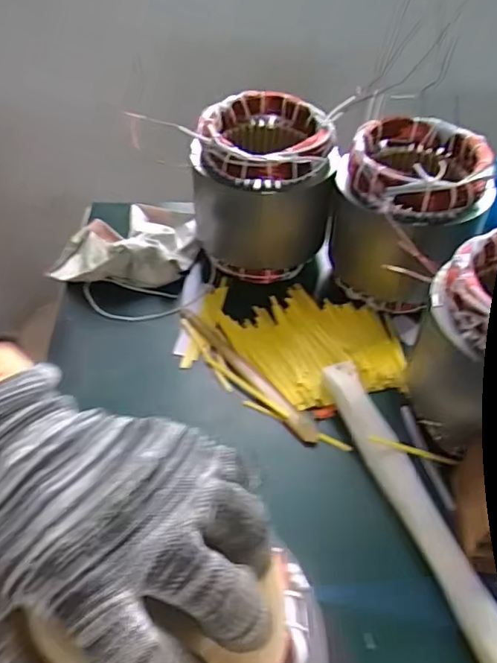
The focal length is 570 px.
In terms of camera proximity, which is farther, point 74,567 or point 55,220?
point 55,220

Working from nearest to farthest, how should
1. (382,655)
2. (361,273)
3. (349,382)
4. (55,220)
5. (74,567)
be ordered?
(74,567), (382,655), (349,382), (361,273), (55,220)

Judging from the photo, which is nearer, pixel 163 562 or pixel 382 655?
pixel 163 562

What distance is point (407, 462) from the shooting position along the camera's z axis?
19.04 inches

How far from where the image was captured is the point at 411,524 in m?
0.455

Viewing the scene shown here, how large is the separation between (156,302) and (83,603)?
1.633ft

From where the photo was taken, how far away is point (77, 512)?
0.183 metres

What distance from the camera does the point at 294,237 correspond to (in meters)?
0.619

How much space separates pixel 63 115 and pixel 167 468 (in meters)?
1.641

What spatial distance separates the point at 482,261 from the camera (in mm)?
475

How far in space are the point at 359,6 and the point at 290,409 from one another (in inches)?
41.53

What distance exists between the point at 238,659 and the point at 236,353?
391mm

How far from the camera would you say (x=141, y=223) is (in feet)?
2.423

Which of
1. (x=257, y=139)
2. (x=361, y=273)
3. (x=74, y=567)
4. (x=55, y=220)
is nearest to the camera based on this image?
(x=74, y=567)

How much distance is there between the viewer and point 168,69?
145.5 cm

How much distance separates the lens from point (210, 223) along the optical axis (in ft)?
2.205

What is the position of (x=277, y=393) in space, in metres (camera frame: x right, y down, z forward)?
(0.029, 0.060, 0.555)

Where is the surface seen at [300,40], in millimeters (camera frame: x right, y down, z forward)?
(125, -692, 1365)

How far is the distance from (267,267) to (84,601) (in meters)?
0.503

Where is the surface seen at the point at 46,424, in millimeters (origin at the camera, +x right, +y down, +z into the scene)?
(-77, 36, 219)

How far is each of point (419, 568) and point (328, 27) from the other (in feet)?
4.085

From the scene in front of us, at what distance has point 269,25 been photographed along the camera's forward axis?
1.340 meters
